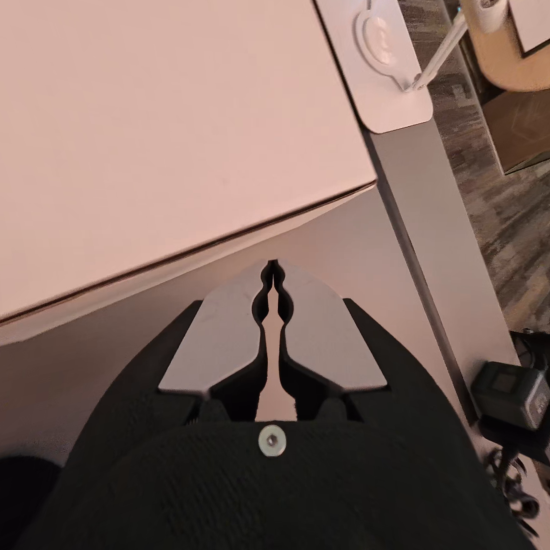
the spot at pixel (338,179) camera range ... 13.8 centimetres
depth to the spot at pixel (325,97) ... 14.0 centimetres
Distance (the spot at pixel (169,29), the spot at pixel (325,97)) ... 8.4 centimetres
camera-nearest of the spot at pixel (125,1) and the spot at pixel (84,374) ... the spot at pixel (125,1)
front-most of the spot at pixel (169,29), the spot at pixel (393,69) ... the spot at pixel (169,29)
the spot at pixel (119,167) observed depth ... 9.2 centimetres
3D distance between the spot at pixel (338,179) and the spot at pixel (84,374) ... 21.3 centimetres
